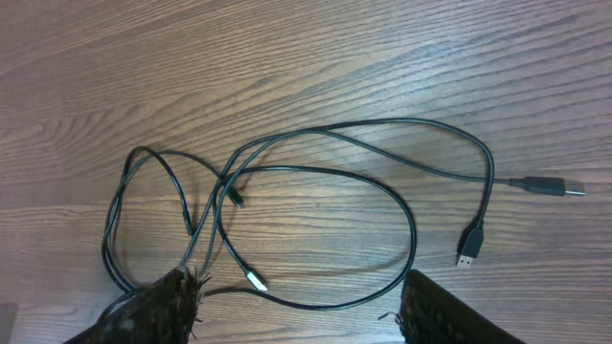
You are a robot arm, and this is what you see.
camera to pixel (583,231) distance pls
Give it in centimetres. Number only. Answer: 25.6
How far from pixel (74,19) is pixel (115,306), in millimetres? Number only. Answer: 400
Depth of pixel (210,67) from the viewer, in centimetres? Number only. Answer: 34.8
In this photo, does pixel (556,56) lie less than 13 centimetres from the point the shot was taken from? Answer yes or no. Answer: no
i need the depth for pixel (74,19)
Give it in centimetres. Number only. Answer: 40.4
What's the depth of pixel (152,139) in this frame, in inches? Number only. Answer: 15.2
